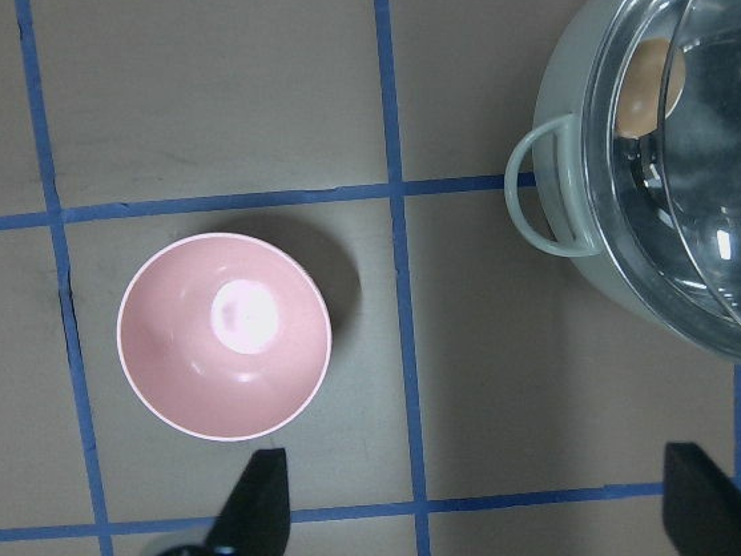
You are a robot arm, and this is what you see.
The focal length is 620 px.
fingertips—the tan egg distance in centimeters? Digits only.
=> 26.0
